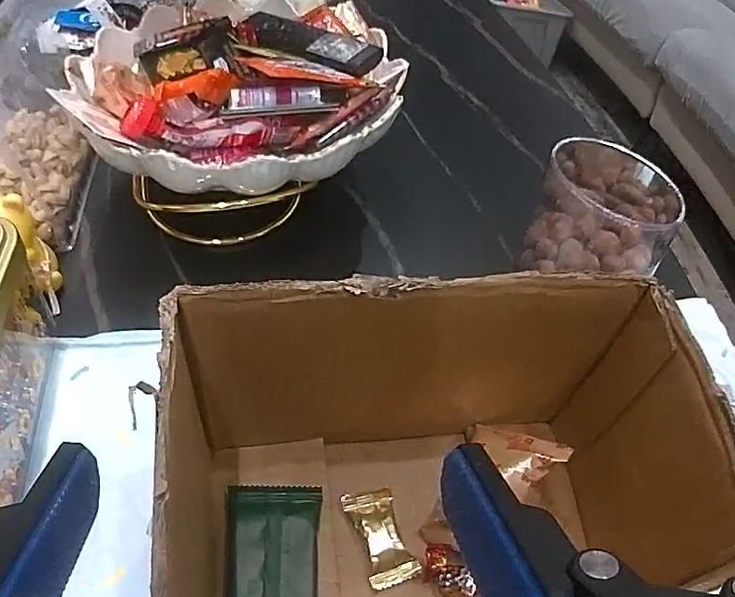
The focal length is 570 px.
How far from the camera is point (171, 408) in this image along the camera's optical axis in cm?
19.0

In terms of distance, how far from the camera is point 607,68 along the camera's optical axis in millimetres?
1346

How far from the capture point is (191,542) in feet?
0.665

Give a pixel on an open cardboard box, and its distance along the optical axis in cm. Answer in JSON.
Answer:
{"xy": [424, 341], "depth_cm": 26.3}

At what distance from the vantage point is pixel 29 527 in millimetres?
76

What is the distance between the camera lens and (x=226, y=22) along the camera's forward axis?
0.446 m

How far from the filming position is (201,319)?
22.5 cm

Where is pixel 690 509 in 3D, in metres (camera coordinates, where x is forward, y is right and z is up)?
(0.227, 0.158, -0.097)

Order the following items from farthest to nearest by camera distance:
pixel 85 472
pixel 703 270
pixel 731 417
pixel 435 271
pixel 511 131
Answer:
pixel 703 270 > pixel 511 131 > pixel 435 271 > pixel 731 417 > pixel 85 472

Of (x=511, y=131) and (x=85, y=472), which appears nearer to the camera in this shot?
(x=85, y=472)

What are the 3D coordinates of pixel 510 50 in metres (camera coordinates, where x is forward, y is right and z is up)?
(0.759, 0.220, 0.357)

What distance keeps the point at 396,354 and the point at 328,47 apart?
0.288 metres

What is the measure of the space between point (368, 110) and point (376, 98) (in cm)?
1.6

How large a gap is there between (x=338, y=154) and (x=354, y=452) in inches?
7.75

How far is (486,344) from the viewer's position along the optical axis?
0.896ft

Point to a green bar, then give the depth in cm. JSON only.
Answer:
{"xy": [272, 567], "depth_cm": 27.1}

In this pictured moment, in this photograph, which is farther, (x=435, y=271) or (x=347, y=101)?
(x=435, y=271)

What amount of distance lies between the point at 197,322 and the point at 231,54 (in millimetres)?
297

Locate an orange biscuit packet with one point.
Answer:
[521, 447]

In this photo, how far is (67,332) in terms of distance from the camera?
0.370m

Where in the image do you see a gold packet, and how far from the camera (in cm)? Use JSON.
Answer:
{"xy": [378, 540], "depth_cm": 29.7}
